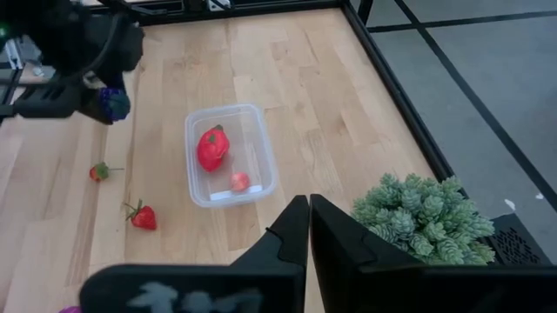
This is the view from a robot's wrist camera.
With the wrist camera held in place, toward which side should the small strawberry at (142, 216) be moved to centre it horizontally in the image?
right
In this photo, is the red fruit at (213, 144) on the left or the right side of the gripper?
left
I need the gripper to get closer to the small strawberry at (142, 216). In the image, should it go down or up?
down
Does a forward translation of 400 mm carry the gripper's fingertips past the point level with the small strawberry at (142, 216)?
Yes.
